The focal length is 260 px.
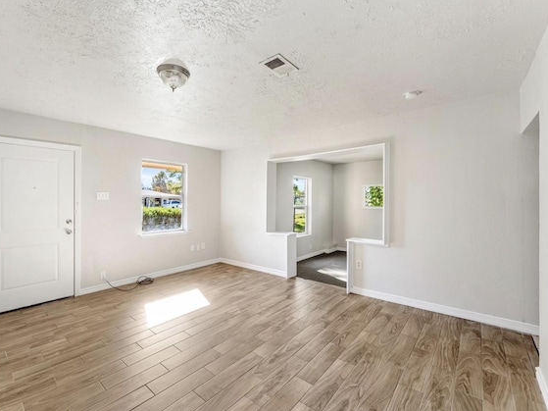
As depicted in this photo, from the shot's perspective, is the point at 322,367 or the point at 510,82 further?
the point at 510,82

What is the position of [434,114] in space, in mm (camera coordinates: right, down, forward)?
(1944, -1108, 3310)

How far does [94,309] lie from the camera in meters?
3.17

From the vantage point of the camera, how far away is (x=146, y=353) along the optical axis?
228 cm

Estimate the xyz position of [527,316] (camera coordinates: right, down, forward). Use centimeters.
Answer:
(256, 112, 281)

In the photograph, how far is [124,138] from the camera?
4.14 metres

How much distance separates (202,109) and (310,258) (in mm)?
4411

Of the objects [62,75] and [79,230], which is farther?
[79,230]

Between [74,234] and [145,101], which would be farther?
[74,234]

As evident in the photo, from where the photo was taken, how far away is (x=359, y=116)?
3.61 m

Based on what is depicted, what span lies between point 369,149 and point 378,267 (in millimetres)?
1678

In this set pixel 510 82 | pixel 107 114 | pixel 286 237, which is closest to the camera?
pixel 510 82

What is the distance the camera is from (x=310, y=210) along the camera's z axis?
6707 millimetres

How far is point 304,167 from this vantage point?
648 centimetres

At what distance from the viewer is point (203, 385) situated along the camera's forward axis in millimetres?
1919

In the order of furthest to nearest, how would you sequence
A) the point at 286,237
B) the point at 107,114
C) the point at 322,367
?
the point at 286,237 → the point at 107,114 → the point at 322,367

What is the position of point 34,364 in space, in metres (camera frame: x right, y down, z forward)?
(-2.00, 1.33, 2.08)

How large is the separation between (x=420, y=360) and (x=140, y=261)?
4.09 meters

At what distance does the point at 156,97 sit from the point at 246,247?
3295mm

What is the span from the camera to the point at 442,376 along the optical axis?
6.93ft

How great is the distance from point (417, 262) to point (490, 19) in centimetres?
257

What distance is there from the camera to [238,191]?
5.41 meters

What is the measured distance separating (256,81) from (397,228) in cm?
256
